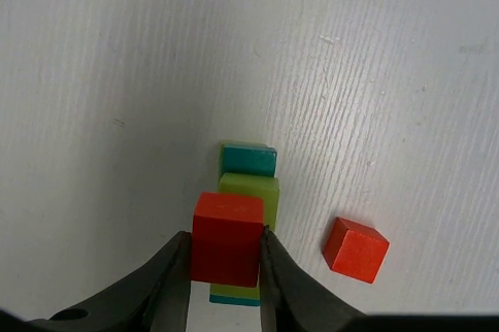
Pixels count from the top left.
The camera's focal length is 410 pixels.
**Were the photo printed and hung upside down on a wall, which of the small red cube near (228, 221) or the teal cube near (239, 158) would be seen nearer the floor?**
the teal cube

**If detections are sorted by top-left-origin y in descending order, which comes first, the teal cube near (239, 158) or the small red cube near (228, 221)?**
the small red cube

